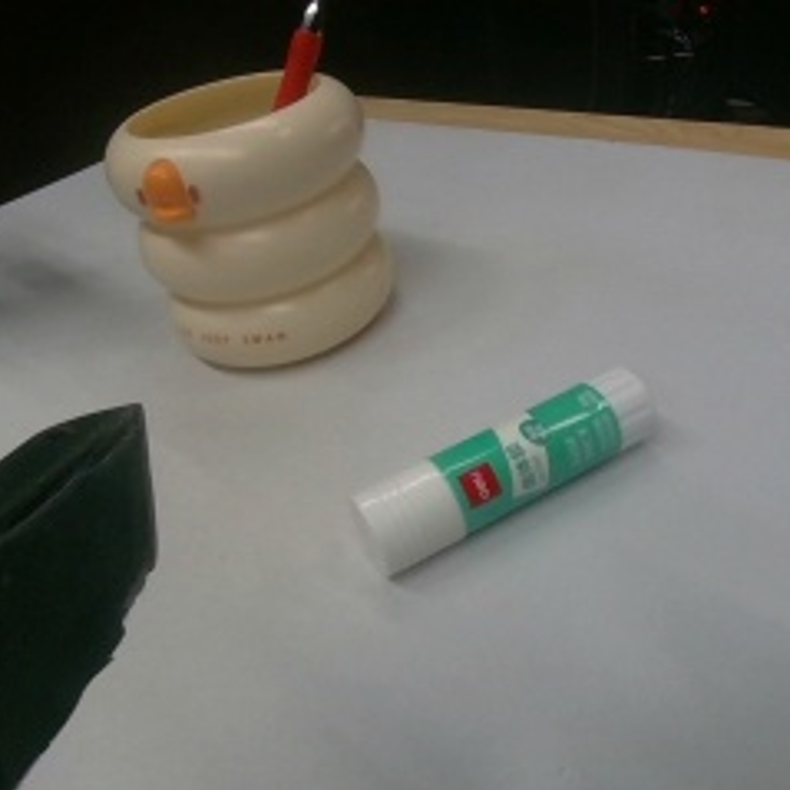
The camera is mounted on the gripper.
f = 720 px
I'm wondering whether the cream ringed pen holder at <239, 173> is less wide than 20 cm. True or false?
true
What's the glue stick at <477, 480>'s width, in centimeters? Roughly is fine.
2 cm
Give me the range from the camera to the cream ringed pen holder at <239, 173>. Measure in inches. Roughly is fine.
10 in
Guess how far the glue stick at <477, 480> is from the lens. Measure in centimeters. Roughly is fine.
20 cm
